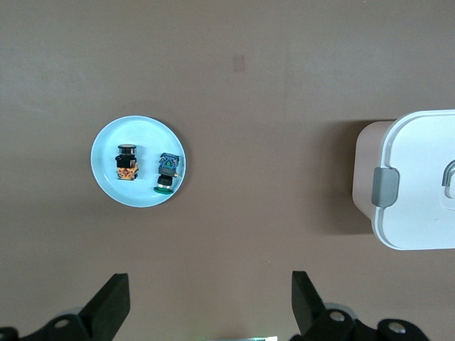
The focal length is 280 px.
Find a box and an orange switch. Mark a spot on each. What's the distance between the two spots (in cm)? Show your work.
Box: pixel (419, 213), depth ~ 45.0 cm
Orange switch: pixel (126, 164), depth ~ 53.1 cm
Offset in the image plane ~ 51.9 cm
Depth offset = 53.1 - 45.0 = 8.1 cm
Distance = sqrt(offset in the image plane**2 + depth offset**2) = sqrt(51.9**2 + 8.1**2) = 52.5 cm
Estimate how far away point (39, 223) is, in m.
0.581
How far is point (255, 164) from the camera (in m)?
0.575
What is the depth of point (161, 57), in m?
0.519
